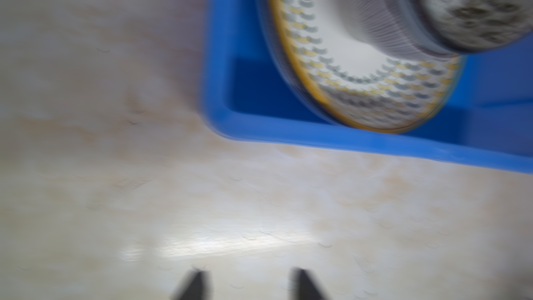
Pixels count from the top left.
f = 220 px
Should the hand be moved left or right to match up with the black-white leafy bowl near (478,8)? right
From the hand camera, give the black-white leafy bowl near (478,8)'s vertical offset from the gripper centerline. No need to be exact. 11 cm up
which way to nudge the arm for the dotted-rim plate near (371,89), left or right right
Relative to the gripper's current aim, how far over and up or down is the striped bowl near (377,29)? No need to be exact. 9 cm right and 10 cm up
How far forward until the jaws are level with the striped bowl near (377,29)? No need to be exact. 11 cm
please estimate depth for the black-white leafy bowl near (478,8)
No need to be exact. 15 cm
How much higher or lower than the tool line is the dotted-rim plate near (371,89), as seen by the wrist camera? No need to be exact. 5 cm up
